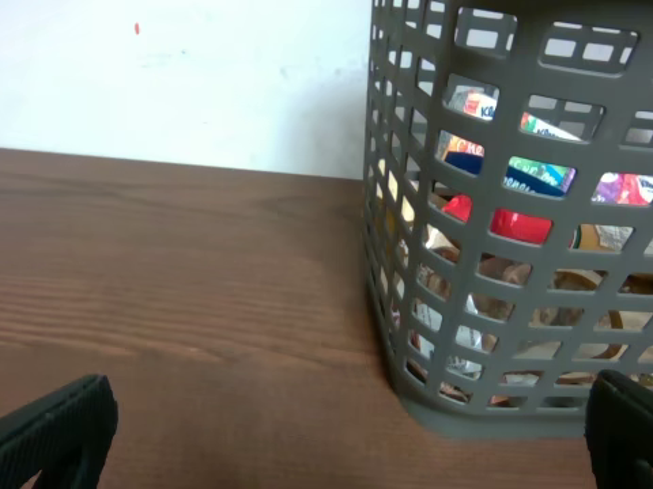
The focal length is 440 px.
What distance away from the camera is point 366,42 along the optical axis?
0.529m

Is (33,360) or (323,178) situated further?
(323,178)

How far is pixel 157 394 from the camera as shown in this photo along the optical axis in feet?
0.940

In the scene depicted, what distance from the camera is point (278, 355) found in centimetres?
32.9

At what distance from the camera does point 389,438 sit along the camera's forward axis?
278 mm

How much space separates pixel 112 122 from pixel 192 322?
36.8 centimetres

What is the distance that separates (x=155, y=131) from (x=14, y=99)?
0.593 ft

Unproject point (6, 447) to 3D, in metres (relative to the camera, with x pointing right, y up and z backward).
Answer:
(-0.047, -0.030, -0.064)

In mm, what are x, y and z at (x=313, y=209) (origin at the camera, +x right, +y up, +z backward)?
(-16, 42, -536)

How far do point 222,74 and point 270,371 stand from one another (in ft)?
1.291

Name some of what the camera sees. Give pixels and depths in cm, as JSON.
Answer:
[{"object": "white wall", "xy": [132, 75], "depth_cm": 54.8}]

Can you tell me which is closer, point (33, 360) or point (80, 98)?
point (33, 360)

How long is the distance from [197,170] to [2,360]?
0.355 meters

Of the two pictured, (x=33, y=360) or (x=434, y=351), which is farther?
(x=33, y=360)

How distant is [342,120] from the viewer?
0.579 metres

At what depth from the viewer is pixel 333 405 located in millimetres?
295

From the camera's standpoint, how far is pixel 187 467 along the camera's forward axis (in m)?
0.247

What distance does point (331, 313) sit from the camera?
375 mm
